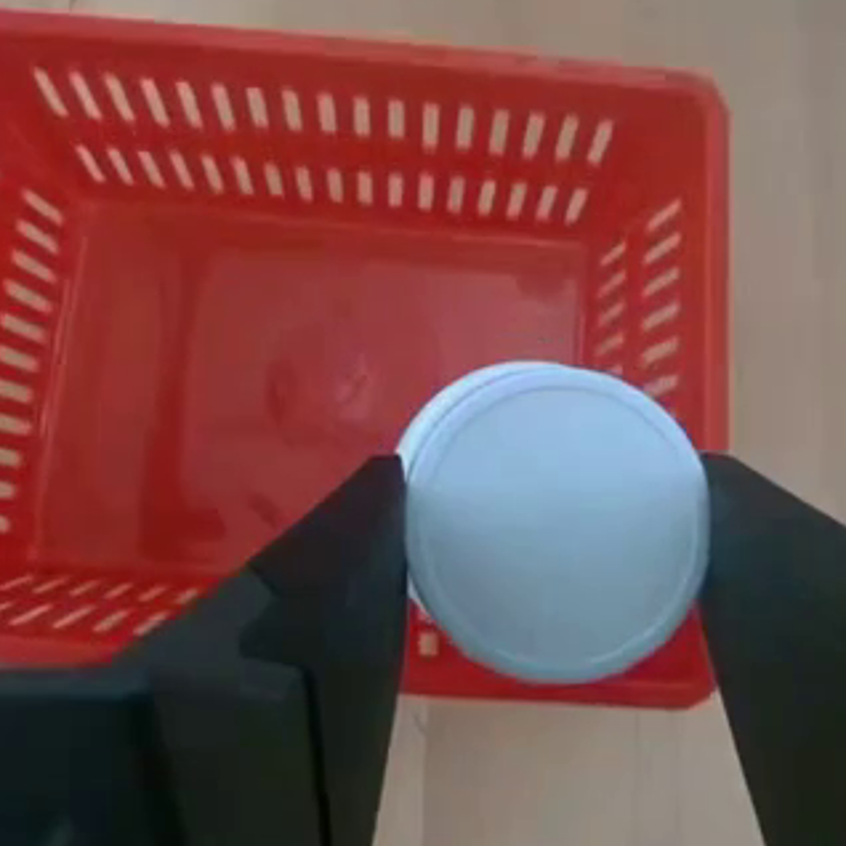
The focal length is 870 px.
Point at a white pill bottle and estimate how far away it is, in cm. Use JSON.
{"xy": [552, 522], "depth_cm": 9.7}
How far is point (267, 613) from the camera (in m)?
0.067
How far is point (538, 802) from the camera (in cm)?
18.9
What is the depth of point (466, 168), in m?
0.188
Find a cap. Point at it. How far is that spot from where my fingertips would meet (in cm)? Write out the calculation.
Where the fingertips would meet: at (533, 522), depth ≈ 10.9 cm
Cap: at (411, 536), depth ≈ 9.8 cm
Ahead = object depth - fingertip depth = 9.8 - 10.9 = -1.1 cm
Right of the fingertips ≈ -1.5 cm
Down from the fingertips ≈ 0.0 cm
Total distance = √(ahead² + right² + down²) = √((-1.1)² + (-1.5)² + 0.0²) = 1.9 cm
